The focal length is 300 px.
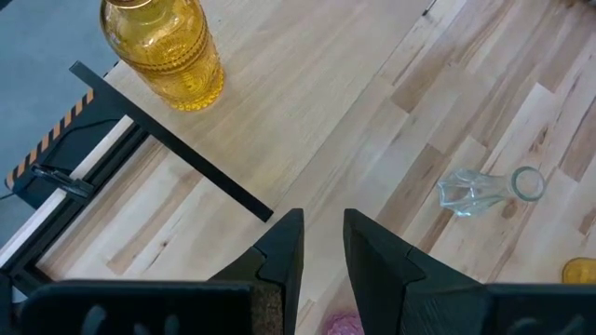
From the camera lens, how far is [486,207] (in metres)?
0.43

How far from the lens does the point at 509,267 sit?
0.42 m

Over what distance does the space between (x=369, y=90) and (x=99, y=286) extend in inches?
17.90

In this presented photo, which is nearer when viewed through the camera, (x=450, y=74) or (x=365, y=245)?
(x=365, y=245)

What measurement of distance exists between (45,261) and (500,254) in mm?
611

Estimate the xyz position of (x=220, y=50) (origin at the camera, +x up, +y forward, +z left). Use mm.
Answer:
(114, 287, 76)

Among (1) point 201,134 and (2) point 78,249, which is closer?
(1) point 201,134

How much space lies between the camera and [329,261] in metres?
0.41

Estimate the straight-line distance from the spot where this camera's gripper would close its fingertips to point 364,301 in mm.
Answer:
33

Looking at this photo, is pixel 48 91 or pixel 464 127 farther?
pixel 48 91

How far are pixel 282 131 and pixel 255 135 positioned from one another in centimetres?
2.5

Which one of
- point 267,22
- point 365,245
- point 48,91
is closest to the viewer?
point 365,245

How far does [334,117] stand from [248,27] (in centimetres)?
12.3

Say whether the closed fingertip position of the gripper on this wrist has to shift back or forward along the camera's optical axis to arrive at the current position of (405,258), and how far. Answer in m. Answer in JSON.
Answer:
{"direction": "back", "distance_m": 0.041}

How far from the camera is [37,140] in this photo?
48.24 inches

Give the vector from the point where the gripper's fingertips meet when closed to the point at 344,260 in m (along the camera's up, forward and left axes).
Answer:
(-0.103, 0.298, -0.050)

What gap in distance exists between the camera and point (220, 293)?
0.04 m

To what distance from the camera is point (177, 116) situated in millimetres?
274

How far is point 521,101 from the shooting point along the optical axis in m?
0.47

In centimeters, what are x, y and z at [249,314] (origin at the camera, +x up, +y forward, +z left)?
(-1.7, 3.6, 0.6)

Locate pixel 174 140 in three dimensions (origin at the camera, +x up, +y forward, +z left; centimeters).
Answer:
(2.4, 23.6, 9.8)

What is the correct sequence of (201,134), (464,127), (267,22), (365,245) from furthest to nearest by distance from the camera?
(464,127) → (267,22) → (201,134) → (365,245)

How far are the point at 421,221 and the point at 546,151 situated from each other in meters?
0.23

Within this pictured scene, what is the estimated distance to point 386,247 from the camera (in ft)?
0.24

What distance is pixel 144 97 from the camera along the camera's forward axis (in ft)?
0.90

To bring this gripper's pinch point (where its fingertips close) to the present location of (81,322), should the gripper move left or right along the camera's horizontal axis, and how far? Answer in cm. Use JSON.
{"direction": "left", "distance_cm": 3.6}

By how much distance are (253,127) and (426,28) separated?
36.5 centimetres
